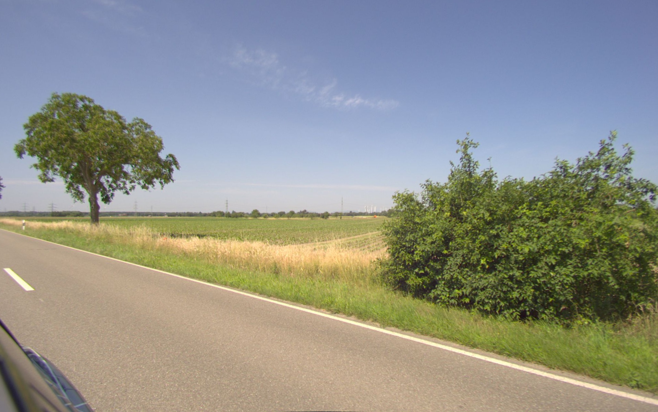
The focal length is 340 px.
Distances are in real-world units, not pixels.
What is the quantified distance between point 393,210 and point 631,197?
147 inches

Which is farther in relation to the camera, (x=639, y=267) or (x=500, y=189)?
(x=500, y=189)

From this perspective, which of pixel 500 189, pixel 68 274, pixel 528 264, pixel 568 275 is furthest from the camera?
pixel 68 274

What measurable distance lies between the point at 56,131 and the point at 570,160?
26420 mm

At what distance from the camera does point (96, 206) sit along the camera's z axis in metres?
26.9

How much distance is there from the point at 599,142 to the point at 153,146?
91.4ft

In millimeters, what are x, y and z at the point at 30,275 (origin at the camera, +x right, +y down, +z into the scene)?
(-7288, 1692, 8487)

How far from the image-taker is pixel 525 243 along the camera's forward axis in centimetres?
478

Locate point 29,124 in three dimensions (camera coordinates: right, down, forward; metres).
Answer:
(-20.71, -5.47, 24.06)

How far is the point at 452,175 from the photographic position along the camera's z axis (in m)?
6.38

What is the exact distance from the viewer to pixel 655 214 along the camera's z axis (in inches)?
190

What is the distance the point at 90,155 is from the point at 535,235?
93.6 feet

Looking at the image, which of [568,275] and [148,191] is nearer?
[568,275]

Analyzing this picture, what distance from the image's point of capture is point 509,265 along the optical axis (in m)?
5.27

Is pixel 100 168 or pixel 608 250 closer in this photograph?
pixel 608 250

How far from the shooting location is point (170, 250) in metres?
13.4

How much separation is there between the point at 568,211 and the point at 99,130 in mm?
26044

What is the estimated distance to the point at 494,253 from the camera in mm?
5174

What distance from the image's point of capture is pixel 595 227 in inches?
189

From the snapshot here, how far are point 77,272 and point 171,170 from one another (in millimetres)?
22181

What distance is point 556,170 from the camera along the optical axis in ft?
18.6

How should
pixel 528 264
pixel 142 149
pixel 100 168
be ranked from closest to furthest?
pixel 528 264
pixel 142 149
pixel 100 168

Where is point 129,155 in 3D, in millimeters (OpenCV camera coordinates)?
(-14789, -3687, 26044)
